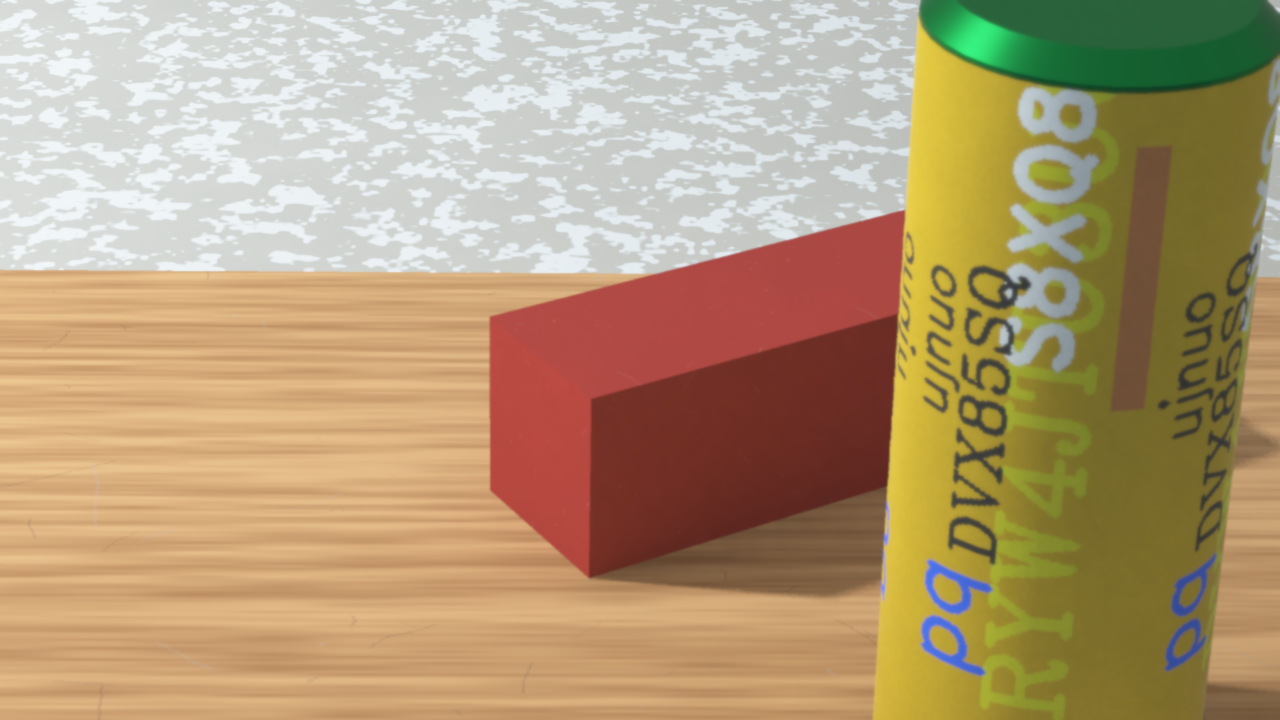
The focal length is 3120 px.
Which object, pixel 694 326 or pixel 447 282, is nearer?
pixel 694 326

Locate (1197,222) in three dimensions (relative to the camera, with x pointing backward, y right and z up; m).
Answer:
(-0.443, 0.079, 0.020)

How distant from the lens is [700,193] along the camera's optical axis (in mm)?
707

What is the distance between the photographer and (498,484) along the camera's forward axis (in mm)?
583

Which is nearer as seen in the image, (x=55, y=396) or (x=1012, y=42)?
(x=1012, y=42)

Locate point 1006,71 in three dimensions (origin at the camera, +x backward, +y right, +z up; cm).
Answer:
(-43.4, 5.1, 4.0)

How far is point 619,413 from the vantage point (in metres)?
0.547

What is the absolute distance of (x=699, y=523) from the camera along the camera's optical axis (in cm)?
56.9

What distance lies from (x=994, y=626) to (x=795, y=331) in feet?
0.349

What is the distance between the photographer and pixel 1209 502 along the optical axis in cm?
47.2

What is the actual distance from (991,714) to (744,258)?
0.455ft

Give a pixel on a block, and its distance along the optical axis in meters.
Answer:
(699,396), 0.556 meters

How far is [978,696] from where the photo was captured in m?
0.481

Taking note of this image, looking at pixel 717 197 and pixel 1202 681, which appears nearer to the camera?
pixel 1202 681

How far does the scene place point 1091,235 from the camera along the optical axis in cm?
44.0

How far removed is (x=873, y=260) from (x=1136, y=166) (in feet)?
0.525

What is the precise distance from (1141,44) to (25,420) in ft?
0.864

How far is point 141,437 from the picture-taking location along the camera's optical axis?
60.2 centimetres
